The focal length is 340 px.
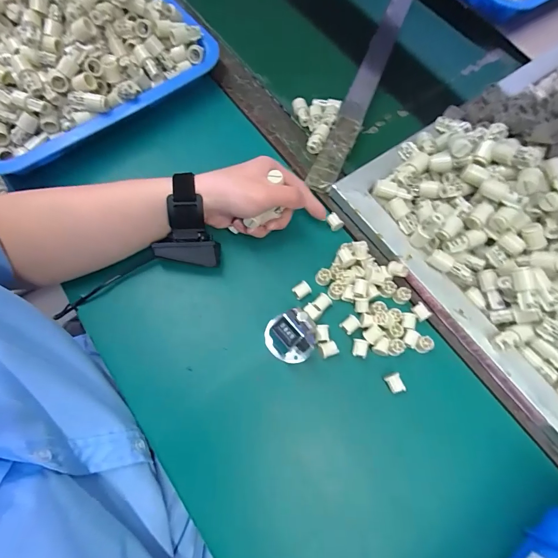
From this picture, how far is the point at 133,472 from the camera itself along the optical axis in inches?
11.41

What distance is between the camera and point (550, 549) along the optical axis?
0.280 metres

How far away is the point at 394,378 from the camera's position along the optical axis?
34.7 cm

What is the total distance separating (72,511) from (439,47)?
0.756m

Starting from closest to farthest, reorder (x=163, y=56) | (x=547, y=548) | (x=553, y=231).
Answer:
(x=547, y=548), (x=553, y=231), (x=163, y=56)

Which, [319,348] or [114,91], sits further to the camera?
[114,91]

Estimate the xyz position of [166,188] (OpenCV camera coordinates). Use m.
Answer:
(-0.114, -0.092, 0.348)

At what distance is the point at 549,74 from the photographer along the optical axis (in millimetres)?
501

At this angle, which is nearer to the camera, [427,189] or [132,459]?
[132,459]

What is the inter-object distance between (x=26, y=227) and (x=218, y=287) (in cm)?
20.2

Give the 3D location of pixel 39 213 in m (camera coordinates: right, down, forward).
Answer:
(-0.243, -0.067, 0.349)

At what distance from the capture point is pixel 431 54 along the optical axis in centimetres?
57.9

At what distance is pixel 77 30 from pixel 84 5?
1.30 inches

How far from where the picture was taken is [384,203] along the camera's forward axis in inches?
15.81

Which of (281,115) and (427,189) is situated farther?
(281,115)

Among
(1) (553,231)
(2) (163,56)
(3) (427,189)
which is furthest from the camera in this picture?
(2) (163,56)

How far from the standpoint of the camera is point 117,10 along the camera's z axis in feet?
1.435

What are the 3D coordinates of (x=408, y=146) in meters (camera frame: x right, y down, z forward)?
(0.158, -0.161, 0.418)

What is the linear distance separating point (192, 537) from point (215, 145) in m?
0.497

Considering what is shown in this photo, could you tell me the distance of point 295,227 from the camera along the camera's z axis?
0.405m

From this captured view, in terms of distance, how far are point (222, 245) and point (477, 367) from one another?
308mm

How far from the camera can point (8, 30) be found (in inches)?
16.49

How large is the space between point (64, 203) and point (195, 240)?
13.5cm
